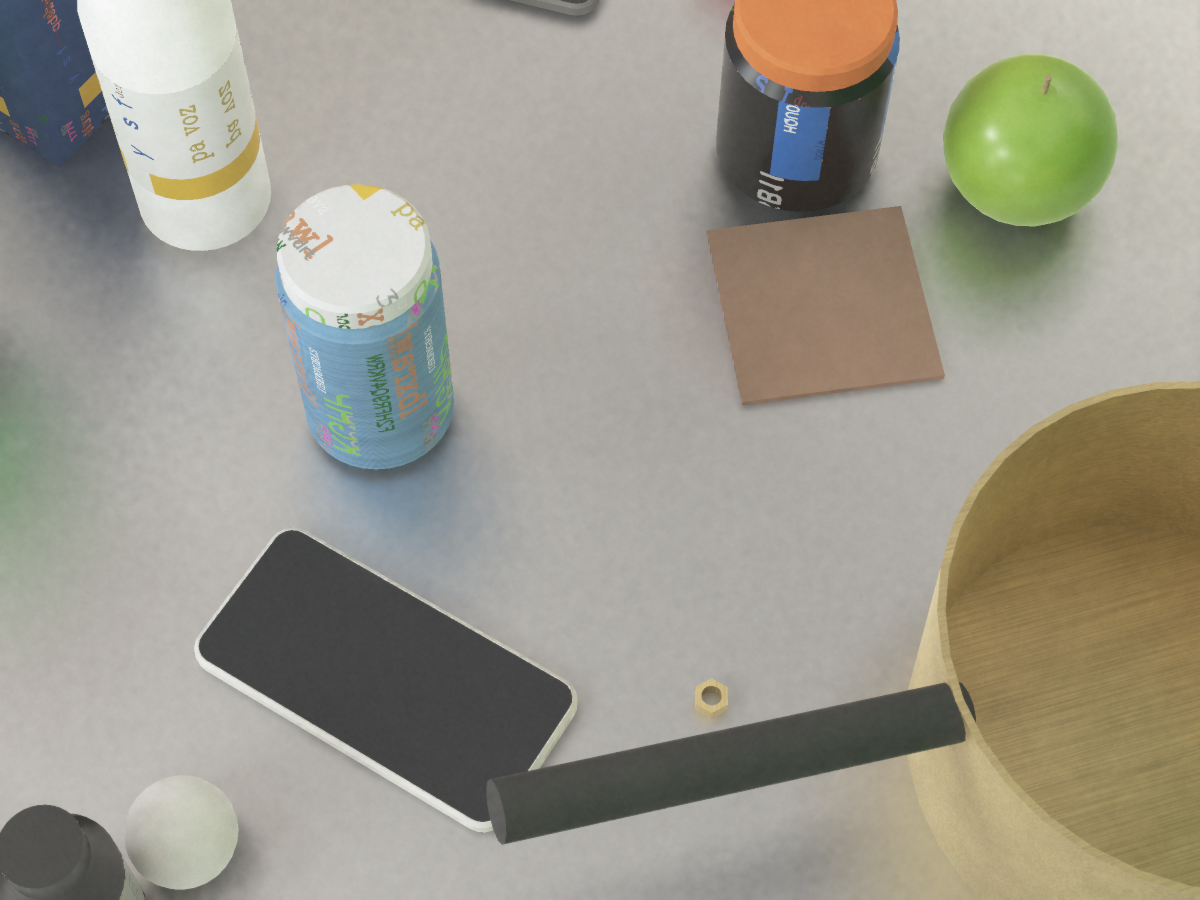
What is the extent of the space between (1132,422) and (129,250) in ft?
1.46

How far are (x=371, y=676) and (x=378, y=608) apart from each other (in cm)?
3.0

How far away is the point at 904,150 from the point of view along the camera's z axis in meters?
1.03

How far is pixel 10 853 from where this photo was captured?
773mm

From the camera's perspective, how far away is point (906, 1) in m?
1.07

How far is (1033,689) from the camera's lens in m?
0.90

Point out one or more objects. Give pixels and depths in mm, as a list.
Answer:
- jar (805, 98): 939 mm
- phone (384, 675): 900 mm

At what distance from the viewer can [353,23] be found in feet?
3.49

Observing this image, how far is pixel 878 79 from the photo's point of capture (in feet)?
3.10

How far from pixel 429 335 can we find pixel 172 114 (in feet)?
0.48

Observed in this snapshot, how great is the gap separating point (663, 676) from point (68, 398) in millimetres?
285

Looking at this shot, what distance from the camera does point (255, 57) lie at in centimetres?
105.4

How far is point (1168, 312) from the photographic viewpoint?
99.1 cm

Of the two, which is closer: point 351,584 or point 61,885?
point 61,885

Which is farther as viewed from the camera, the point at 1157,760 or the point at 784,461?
the point at 784,461

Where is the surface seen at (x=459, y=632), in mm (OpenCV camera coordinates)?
(-57, 74, 909)

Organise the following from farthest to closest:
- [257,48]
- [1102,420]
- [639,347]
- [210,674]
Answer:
[257,48]
[639,347]
[210,674]
[1102,420]

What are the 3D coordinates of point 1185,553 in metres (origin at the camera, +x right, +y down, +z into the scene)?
(0.243, 0.043, 0.932)
